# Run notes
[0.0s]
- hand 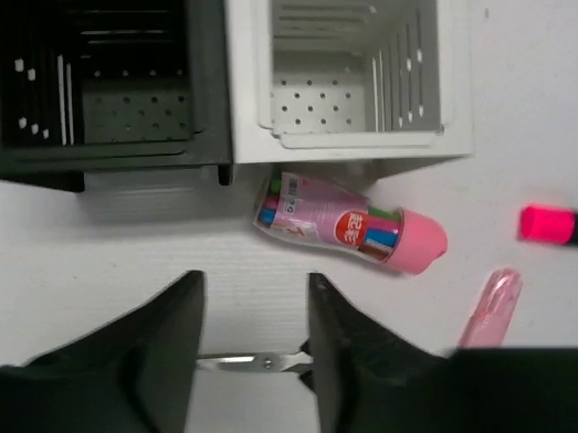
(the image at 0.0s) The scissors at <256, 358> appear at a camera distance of 31.0cm.
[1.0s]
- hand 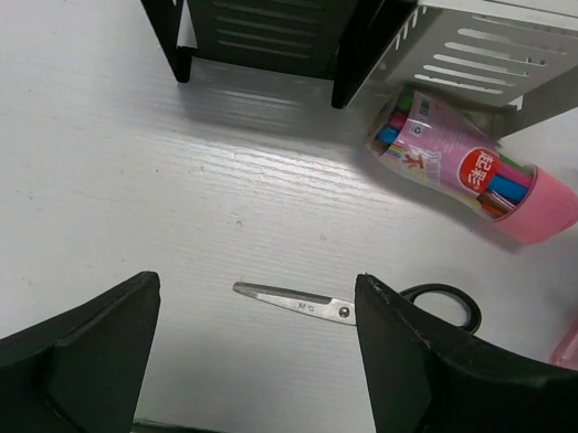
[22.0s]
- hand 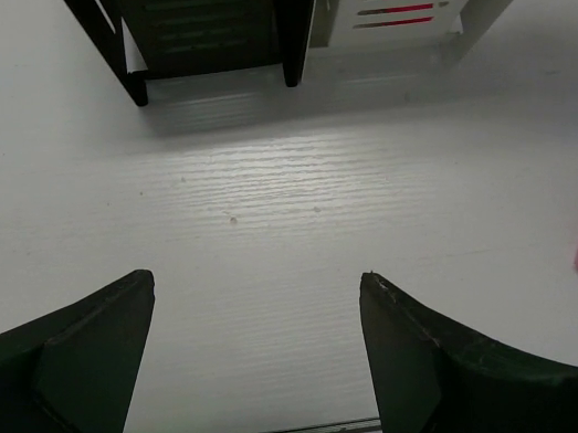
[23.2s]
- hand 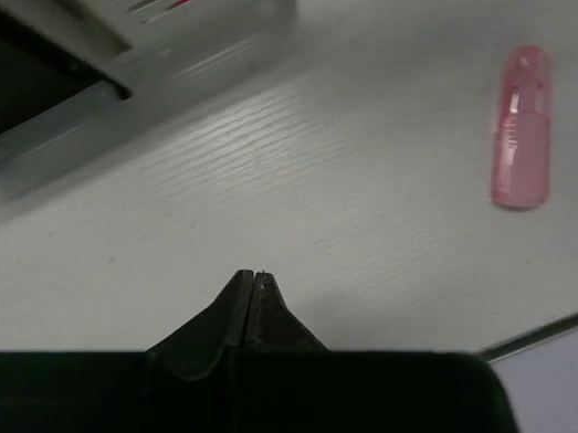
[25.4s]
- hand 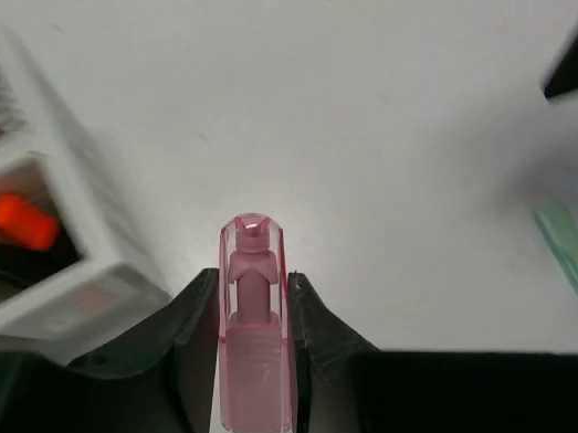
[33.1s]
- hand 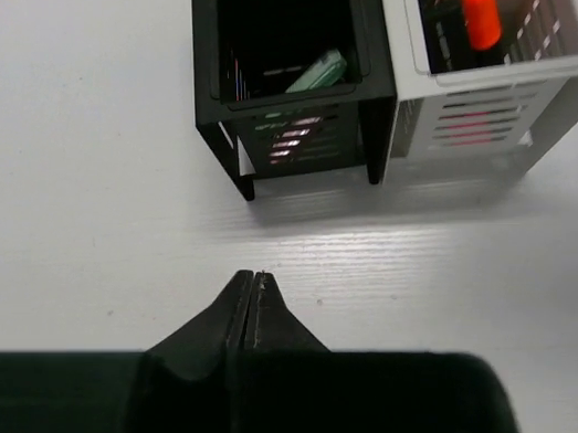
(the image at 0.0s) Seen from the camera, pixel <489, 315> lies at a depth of 32.7cm.
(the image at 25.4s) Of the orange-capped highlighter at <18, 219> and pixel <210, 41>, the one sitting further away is pixel <210, 41>.
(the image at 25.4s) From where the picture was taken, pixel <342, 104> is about 44.3cm away.
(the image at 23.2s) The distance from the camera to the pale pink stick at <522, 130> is 23.4cm.
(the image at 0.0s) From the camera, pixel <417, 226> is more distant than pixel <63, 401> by 24.1cm.
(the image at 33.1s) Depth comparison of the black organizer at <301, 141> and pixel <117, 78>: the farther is pixel <117, 78>.
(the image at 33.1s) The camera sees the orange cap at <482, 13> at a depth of 25.4cm.
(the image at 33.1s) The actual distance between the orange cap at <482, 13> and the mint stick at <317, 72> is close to 10.1cm.
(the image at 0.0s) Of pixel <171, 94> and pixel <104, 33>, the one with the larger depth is pixel <171, 94>.
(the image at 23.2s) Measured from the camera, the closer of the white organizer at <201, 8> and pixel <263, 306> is pixel <263, 306>.
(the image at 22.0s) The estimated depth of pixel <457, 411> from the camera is 7.1cm.
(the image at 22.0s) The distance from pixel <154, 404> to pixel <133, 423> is 1.7cm.
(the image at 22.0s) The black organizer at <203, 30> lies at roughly 23.6cm from the camera.
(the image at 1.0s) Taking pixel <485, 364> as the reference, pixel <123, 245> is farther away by 19.9cm.
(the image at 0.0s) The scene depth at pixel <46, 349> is 29.0cm.
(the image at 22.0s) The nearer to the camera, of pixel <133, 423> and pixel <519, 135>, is pixel <133, 423>.
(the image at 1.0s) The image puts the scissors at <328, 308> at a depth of 27.7cm.
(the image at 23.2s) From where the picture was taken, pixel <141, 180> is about 25.9cm away.
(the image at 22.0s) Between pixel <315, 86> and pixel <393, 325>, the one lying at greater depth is pixel <315, 86>.
